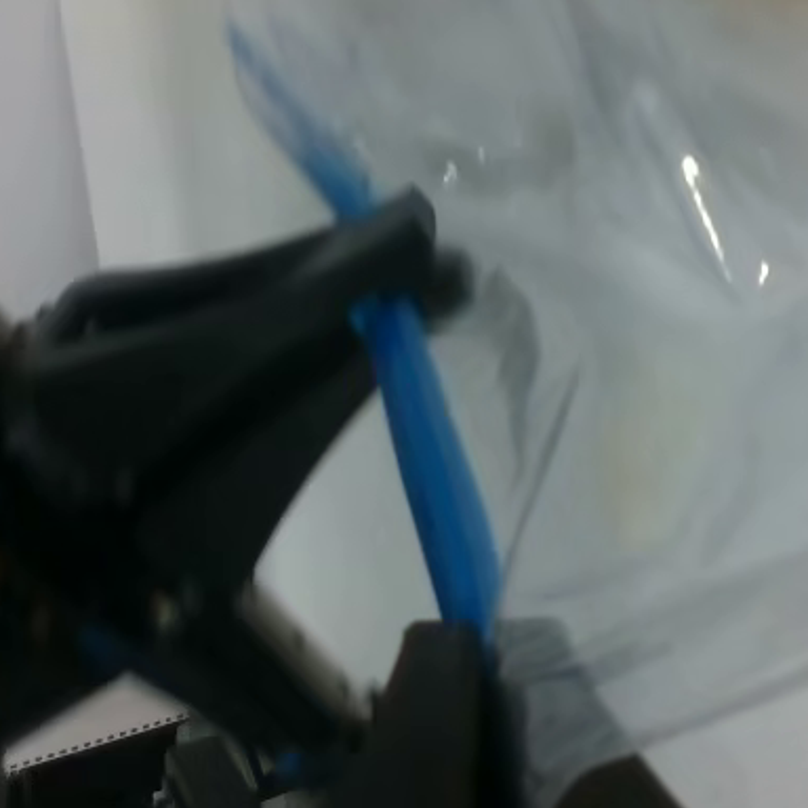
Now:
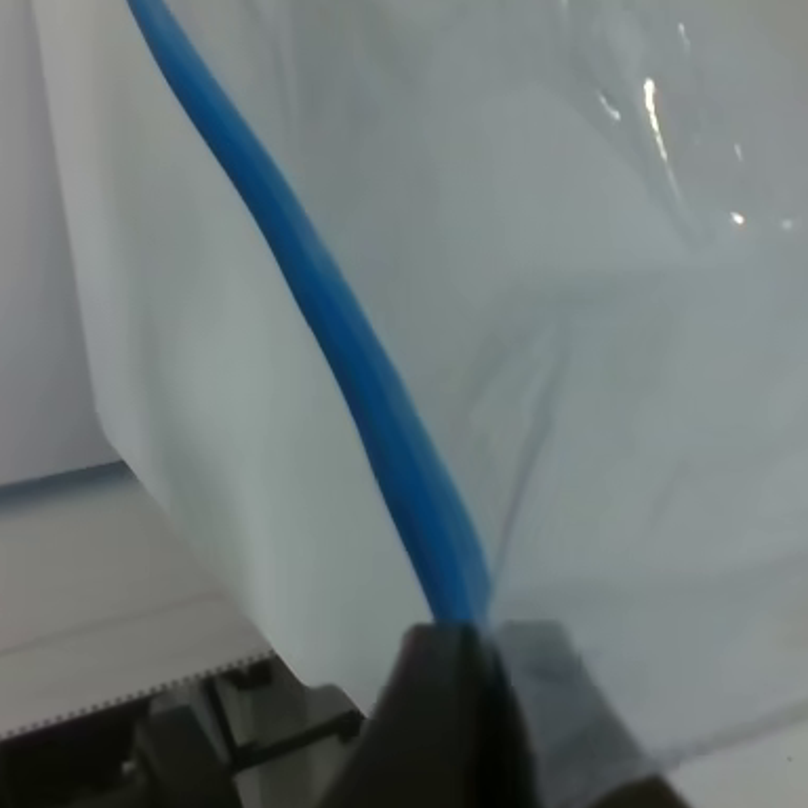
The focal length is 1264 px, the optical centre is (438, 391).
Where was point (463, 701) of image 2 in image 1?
on the gripper
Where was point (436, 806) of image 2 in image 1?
on the gripper
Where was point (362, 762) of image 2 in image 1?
on the gripper
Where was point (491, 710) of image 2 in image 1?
on the gripper
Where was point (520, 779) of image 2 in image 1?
on the gripper
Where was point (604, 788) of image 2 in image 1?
on the gripper
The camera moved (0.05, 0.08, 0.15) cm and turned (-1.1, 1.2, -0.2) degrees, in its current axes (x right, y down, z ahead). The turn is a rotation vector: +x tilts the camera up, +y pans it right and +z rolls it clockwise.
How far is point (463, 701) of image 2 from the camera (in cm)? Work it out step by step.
Match in image 1: it moves with the camera, so can't triangulate
Estimated depth ≈ 9.9 cm
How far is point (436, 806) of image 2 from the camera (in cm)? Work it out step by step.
Match in image 1: it moves with the camera, so can't triangulate
Estimated depth ≈ 8.5 cm
